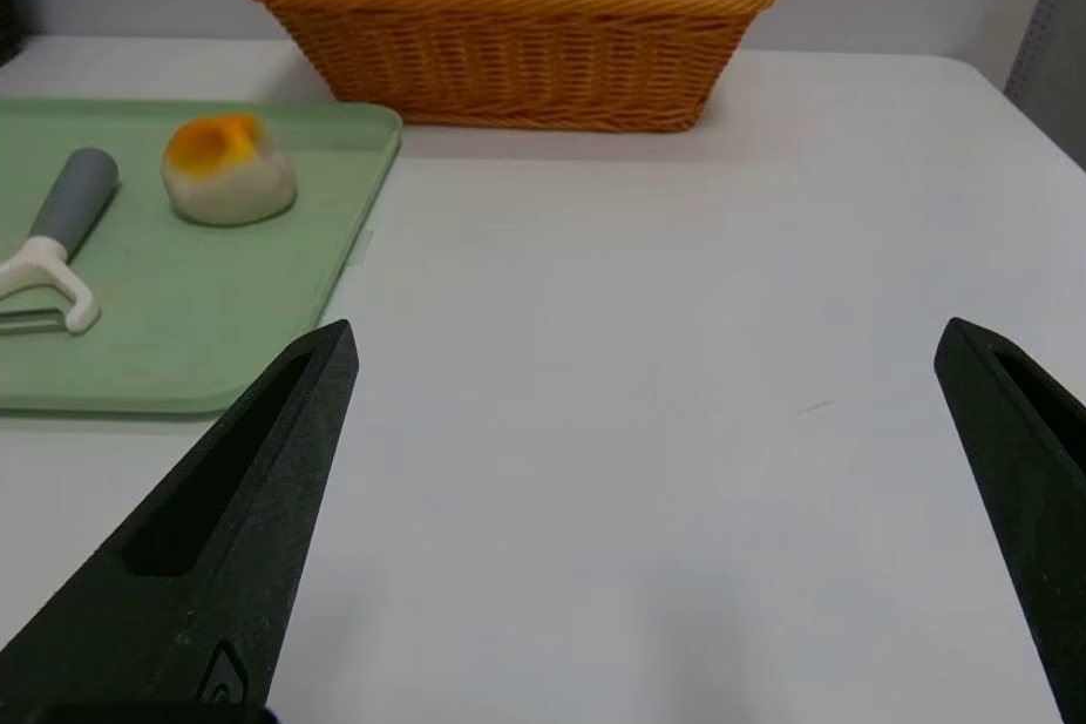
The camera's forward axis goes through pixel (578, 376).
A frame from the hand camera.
Compute the position of the peeler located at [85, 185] relative to the camera in centimetres. Axis convention: x right, y down, z forward.
(-24.1, -9.3, 36.8)
quick one: x, y, z of the food from the camera in centimetres? axes x right, y down, z forward.
(-16.5, -9.9, 35.5)
